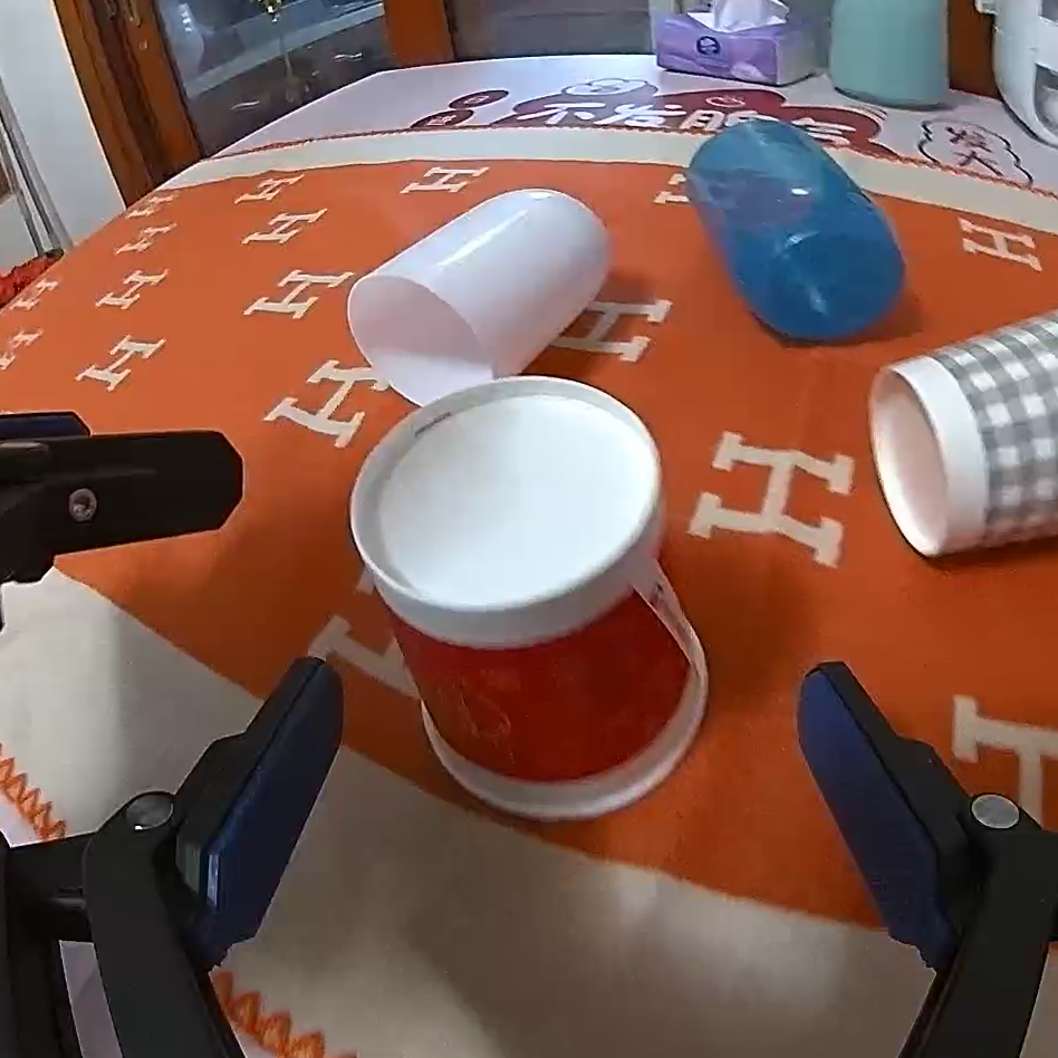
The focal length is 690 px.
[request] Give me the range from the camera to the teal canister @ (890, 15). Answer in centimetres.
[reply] Roughly 43.7 centimetres from the viewpoint.
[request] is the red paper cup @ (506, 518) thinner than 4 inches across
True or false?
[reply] true
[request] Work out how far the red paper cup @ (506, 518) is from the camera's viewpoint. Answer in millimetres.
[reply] It's about 113 millimetres away.
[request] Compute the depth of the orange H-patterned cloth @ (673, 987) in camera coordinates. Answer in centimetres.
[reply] Somewhere near 11.9 centimetres.
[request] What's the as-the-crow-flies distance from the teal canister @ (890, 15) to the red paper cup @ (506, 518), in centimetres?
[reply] Somewhere around 60.5 centimetres.
